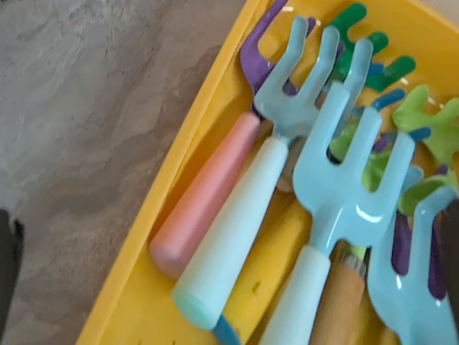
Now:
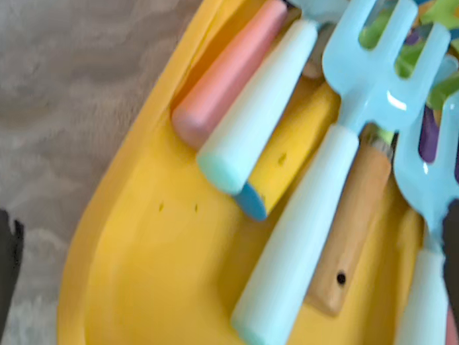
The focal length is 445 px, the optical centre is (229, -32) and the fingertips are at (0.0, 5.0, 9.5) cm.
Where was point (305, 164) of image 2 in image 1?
[278, 290]
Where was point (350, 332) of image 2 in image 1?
out of view
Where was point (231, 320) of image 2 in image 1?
out of view
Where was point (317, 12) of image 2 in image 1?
[289, 124]
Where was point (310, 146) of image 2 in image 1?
[283, 270]
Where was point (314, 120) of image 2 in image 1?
[287, 241]
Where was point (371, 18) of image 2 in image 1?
[339, 128]
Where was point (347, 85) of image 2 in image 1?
[317, 202]
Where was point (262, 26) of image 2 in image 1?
[236, 143]
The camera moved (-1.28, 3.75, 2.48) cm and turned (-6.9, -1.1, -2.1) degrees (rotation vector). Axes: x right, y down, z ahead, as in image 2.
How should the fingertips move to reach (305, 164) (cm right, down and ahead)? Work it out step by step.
Match in image 1: (278, 290)
Lens distortion: small, but non-square pixels can throw off triangulation
Depth by eye ≈ 23.8 cm
Right of the camera ≈ 4.1 cm
Down from the camera ≈ 9.8 cm
From the fingertips = (right, down, depth) - fingertips = (4.1, 9.8, 23.8) - (0.0, 5.0, 9.5) = (4.1, 4.8, 14.3) cm
Would the fingertips close on that exact spot? no
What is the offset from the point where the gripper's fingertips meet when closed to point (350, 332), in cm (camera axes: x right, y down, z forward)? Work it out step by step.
Match in image 1: out of view, so can't triangulate
Depth by eye ≈ 21.6 cm
Right of the camera ≈ 5.9 cm
Down from the camera ≈ 16.5 cm
From the fingertips = (right, down, depth) - fingertips = (5.9, 16.5, 21.6) - (0.0, 5.0, 9.5) = (5.9, 11.5, 12.1) cm
Would the fingertips close on that exact spot? no
